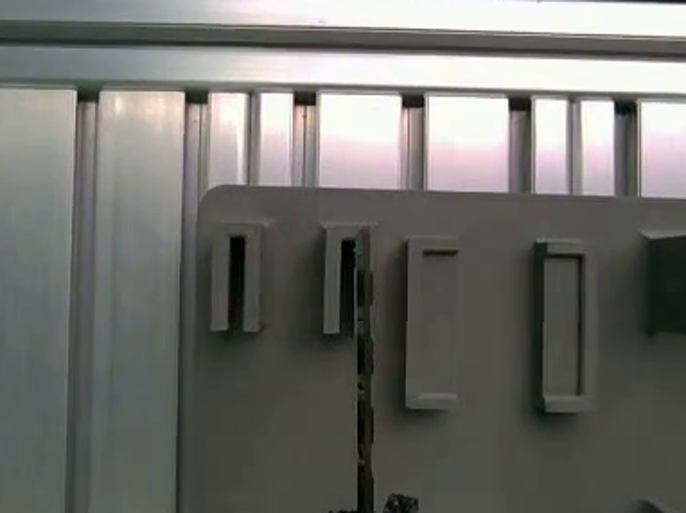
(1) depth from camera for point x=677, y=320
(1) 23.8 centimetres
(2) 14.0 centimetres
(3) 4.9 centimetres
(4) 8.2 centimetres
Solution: 1
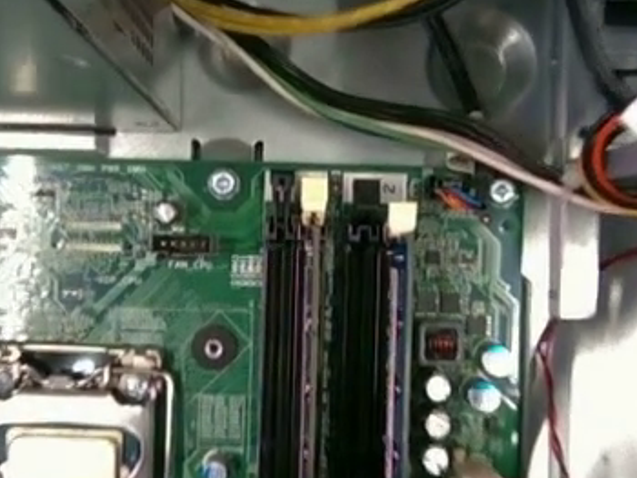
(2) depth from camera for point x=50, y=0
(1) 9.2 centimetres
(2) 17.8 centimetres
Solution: 1
